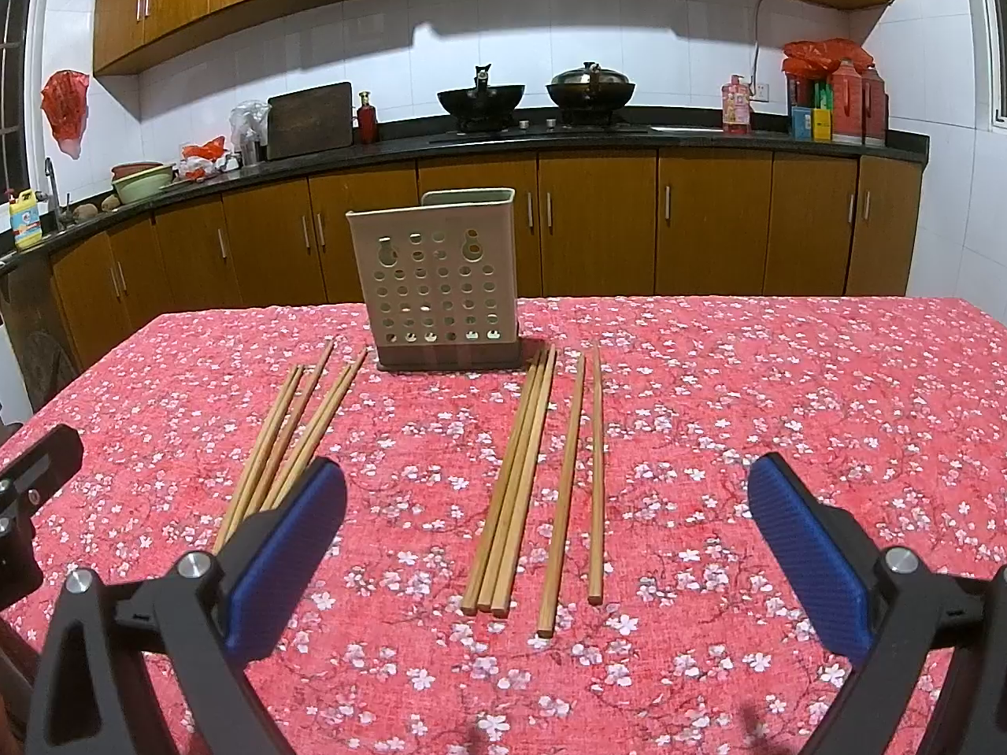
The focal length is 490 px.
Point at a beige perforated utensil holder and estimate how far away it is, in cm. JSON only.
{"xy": [440, 263], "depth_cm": 36.9}
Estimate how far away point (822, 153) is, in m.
1.43
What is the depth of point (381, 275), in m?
0.37
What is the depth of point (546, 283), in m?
1.59
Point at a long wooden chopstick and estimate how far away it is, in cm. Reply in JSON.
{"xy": [523, 401], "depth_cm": 35.4}
